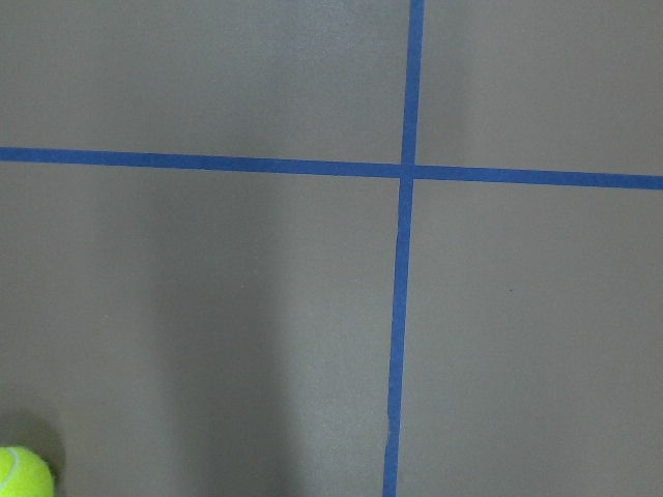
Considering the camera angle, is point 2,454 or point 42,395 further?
point 42,395

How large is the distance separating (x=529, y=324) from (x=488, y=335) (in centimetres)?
3.2

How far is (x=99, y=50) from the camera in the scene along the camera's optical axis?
1.134 ft

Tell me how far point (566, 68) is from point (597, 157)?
70mm

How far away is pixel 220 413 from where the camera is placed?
36.2 cm

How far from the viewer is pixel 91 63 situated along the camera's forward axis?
346 millimetres

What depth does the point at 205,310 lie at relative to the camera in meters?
0.358

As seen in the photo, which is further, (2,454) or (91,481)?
(91,481)

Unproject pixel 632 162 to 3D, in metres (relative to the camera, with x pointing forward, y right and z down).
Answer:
(0.355, 0.224, -0.063)

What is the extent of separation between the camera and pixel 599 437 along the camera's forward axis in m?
0.366

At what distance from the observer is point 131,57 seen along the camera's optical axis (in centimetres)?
34.6

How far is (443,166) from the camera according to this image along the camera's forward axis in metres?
0.354

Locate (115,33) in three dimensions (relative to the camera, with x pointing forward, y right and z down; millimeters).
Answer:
(345, -157, -154)

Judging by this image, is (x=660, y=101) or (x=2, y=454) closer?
(x=2, y=454)

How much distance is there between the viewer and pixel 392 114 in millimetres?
351

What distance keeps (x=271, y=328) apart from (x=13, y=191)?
0.706ft

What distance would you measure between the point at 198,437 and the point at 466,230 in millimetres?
256

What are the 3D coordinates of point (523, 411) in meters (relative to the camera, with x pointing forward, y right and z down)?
(0.364, 0.147, 0.126)

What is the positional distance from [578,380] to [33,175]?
43.5cm

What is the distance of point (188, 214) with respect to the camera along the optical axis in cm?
35.4

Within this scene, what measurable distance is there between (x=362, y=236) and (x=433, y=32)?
0.517 feet
